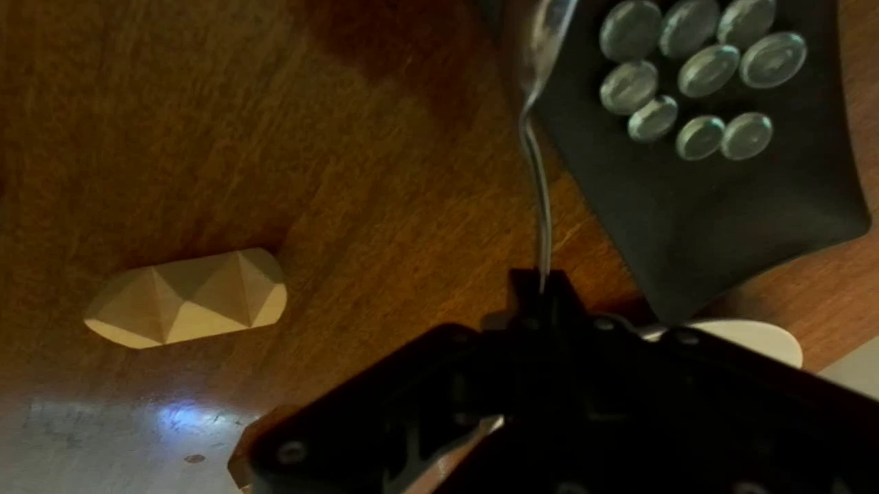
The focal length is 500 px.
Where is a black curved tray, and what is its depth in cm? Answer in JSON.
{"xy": [712, 218], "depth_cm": 22.5}
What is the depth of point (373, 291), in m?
0.244
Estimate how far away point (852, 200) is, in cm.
22.2
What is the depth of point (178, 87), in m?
0.162
